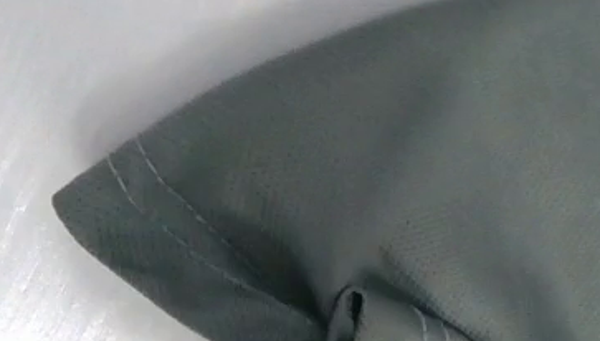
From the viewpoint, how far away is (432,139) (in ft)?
0.425

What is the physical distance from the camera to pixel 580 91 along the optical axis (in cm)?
13.1

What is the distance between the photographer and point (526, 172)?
13.4cm

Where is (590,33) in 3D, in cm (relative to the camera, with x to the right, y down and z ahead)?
(5.2, -2.4, 12.7)

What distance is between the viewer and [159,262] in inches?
5.07

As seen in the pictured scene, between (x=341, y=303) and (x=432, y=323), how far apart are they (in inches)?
0.83

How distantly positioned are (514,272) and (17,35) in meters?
0.100

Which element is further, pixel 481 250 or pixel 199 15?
pixel 481 250

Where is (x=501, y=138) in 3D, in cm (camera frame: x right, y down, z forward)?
(3.7, -0.6, 13.1)

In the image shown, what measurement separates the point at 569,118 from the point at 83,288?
0.316ft

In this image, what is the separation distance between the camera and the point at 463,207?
0.135m

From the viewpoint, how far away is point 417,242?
0.448 ft

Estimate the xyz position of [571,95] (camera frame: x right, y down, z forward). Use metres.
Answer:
(0.050, -0.014, 0.130)

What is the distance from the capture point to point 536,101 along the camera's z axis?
5.12 inches

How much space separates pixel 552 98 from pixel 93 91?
0.264 feet

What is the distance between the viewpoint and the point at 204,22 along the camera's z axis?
119 millimetres

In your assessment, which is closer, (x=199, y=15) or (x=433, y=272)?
(x=199, y=15)

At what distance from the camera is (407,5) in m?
0.123

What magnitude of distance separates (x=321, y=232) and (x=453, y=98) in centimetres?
3.4

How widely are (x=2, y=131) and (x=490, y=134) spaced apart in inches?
3.32
